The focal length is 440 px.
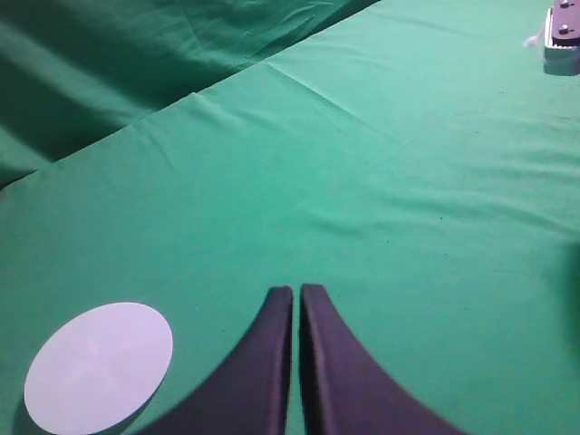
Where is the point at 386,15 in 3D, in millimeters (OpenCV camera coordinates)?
(161, -312, 750)

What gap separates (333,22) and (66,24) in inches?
17.47

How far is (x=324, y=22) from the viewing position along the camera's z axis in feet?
2.64

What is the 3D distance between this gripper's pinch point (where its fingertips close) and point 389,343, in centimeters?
22.8

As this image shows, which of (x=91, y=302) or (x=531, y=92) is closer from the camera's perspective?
(x=91, y=302)

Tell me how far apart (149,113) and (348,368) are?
70.7 centimetres

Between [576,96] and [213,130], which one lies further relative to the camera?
[213,130]

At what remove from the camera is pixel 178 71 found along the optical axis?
0.71 m

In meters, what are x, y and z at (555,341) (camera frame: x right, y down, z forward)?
(0.175, 0.092, 0.297)

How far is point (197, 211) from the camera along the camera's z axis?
494mm

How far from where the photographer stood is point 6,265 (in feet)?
1.66

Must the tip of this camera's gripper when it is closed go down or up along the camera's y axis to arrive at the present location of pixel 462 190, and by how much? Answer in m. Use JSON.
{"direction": "up", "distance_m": 0.043}

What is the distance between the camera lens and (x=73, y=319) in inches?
15.86

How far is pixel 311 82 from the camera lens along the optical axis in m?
0.65

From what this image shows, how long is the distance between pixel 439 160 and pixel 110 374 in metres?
0.36

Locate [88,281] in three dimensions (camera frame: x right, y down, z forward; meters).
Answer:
(-0.204, 0.080, 0.453)

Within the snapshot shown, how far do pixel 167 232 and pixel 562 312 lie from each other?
364mm

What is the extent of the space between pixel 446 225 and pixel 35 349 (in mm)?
381

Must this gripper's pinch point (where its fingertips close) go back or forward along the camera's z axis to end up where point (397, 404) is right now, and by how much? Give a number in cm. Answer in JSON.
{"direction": "back", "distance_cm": 5.2}

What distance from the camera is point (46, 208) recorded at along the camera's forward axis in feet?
1.88

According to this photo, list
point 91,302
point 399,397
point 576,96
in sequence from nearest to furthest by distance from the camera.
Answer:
1. point 399,397
2. point 91,302
3. point 576,96

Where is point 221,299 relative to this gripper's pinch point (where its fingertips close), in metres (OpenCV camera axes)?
(-0.063, 0.054, 0.273)

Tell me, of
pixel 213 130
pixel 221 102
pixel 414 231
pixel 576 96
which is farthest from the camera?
pixel 221 102

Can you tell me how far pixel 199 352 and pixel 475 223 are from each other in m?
0.25

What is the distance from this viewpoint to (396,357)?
1.038ft

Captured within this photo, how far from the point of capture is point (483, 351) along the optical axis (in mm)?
305

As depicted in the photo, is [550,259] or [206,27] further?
[206,27]
